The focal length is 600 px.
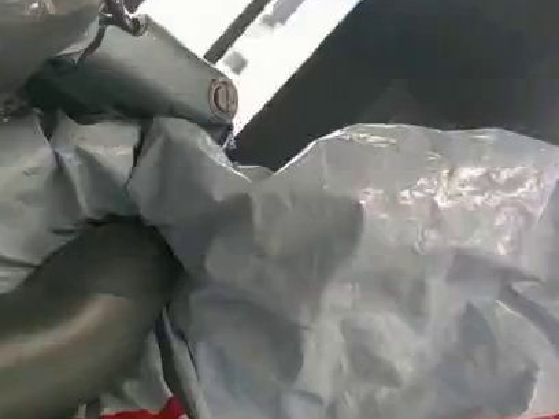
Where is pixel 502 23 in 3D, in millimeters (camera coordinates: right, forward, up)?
(127, 371, 108)

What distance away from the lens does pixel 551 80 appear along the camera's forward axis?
1.211ft

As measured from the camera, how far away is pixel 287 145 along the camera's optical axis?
0.384 meters

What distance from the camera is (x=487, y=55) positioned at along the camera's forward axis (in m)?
0.372

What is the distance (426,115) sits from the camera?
1.233 ft

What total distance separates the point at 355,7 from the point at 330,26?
0.061 feet

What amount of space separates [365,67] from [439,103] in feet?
0.160

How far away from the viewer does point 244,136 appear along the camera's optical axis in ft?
1.269

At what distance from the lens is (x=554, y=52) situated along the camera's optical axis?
0.369 metres

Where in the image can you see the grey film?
(455,292)

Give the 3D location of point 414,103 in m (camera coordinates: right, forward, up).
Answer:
(0.079, 0.376, 0.064)

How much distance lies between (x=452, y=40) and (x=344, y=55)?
0.206 feet

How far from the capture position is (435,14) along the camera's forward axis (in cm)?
37.5

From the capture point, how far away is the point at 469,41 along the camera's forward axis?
373 mm
